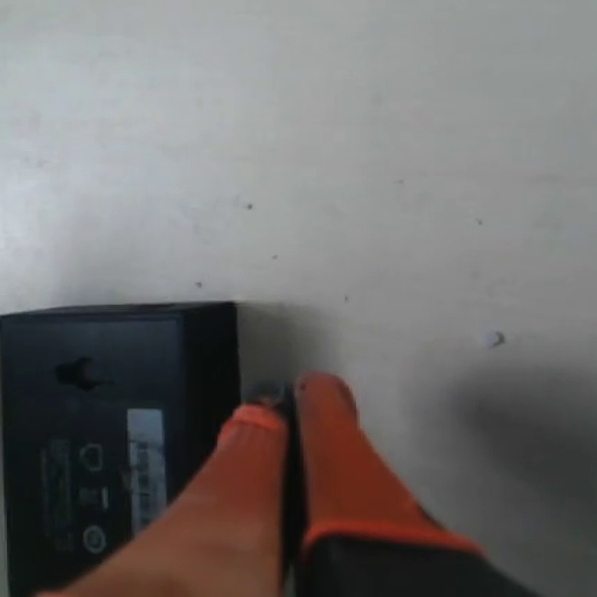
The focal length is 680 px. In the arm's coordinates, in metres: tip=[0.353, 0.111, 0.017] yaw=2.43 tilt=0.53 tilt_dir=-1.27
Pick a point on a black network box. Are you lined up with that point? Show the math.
Black network box: pixel (121, 394)
Spot straight below the gripper: (359, 381)
Error right in the picture ≈ -0.042 m
Error up in the picture ≈ -0.002 m
Picture right, in the arm's axes = (cos(yaw), sin(yaw)) = (cos(2.43), sin(2.43)) = (-0.757, 0.653)
Picture up, in the arm's axes = (-sin(yaw), cos(yaw)) = (-0.653, -0.757)
Move = error right × picture right + error up × picture up = -0.042 × (-0.757, 0.653) + (-0.002) × (-0.653, -0.757) = (0.033, -0.026) m
Goal = tip + move = (0.353, 0.111) + (0.033, -0.026) = (0.386, 0.085) m
Length of the move = √(0.033² + (-0.026)²) = 0.042 m
Lined up (within 0.02 m)? 0.042 ≥ 0.02, so no
